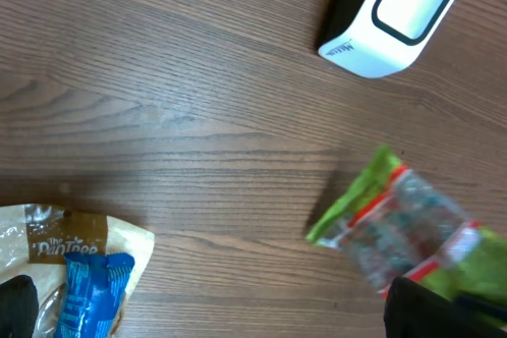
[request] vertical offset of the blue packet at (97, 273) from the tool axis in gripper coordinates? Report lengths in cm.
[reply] 11 down
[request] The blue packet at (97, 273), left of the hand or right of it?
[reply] left
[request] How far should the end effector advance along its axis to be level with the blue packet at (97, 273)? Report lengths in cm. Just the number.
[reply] 13
